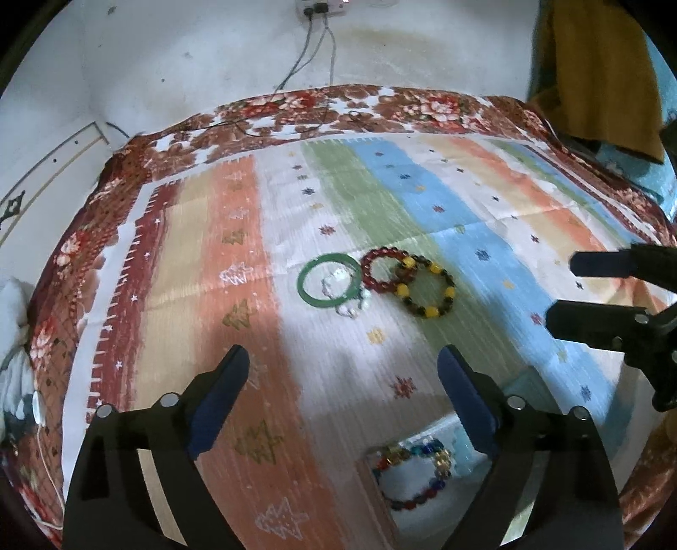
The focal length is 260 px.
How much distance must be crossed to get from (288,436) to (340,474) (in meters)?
0.05

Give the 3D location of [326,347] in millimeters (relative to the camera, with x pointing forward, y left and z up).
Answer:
(243, 16, -65)

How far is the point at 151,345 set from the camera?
0.23 m

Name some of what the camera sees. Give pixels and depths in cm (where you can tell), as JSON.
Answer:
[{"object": "yellow-and-dark bead bracelet", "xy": [427, 292]}, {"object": "mustard cloth", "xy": [601, 72]}, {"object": "multicoloured bead bracelet", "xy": [413, 474]}, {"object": "metal tray", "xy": [461, 449], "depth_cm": 17.0}, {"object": "red bead bracelet", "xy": [383, 270]}, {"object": "small clear trinket", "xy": [347, 310]}]

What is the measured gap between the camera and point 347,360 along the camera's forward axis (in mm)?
233

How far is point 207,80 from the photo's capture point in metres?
0.67

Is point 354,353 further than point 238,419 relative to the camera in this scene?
Yes

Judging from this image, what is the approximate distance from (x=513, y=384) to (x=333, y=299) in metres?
0.21

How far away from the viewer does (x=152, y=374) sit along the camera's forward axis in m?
0.21

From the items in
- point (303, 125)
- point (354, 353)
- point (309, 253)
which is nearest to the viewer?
point (354, 353)

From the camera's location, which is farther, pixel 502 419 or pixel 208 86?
pixel 208 86

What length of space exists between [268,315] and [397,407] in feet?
0.52

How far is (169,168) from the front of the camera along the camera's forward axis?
55.1 centimetres

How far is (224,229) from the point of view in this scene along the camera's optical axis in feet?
1.20

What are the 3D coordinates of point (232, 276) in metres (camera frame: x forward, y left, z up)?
(0.304, 0.137, 0.004)

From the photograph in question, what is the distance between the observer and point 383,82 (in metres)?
0.84

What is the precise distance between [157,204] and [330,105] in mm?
659

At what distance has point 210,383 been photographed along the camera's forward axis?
0.260 feet
